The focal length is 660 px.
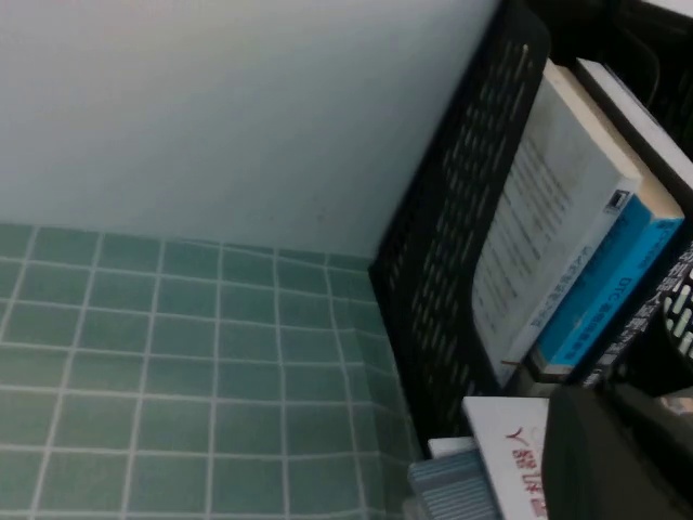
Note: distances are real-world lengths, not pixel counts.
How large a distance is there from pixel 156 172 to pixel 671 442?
499 millimetres

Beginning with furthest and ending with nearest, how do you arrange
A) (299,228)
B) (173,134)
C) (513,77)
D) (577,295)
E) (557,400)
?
(299,228) > (173,134) > (513,77) > (577,295) > (557,400)

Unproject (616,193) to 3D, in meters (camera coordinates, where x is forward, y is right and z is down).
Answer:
(0.318, 0.128, -0.035)

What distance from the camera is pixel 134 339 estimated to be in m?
0.492

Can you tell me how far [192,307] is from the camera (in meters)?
0.532

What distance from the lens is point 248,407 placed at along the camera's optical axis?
46.8 centimetres

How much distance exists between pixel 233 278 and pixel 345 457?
0.641 feet

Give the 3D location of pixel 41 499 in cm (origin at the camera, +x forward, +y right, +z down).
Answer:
(38.1, -17.6, 13.4)

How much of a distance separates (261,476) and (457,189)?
9.67 inches

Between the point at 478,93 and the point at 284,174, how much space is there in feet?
0.573

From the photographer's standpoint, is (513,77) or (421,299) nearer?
(513,77)

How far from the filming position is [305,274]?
60.1cm

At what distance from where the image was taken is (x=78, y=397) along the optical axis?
44.0 centimetres

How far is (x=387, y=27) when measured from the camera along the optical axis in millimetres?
480

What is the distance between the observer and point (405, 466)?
18.31 inches

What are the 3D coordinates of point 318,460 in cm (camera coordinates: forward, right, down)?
(44.8, -2.1, 13.2)

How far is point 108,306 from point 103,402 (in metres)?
0.094

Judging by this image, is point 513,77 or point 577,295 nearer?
point 577,295

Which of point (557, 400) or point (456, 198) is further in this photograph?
point (456, 198)

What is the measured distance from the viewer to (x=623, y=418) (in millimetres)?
99

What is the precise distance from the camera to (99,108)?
49.2cm

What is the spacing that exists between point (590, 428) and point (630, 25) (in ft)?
1.512

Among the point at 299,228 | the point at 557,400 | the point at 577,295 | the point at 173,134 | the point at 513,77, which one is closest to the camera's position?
the point at 557,400
